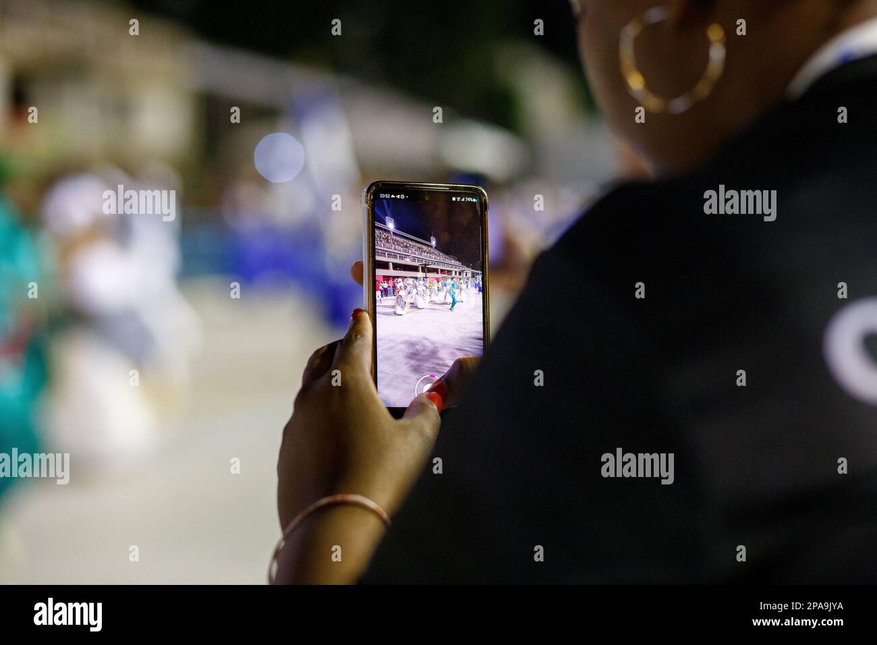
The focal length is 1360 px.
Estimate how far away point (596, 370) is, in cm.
60.8
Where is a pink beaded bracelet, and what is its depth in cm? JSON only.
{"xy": [314, 507], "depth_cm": 76.5}
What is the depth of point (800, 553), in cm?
59.8
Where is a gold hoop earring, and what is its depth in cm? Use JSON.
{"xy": [640, 80], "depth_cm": 70.9}
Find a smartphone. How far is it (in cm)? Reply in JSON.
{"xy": [423, 282], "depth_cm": 84.2}
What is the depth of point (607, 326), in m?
0.607
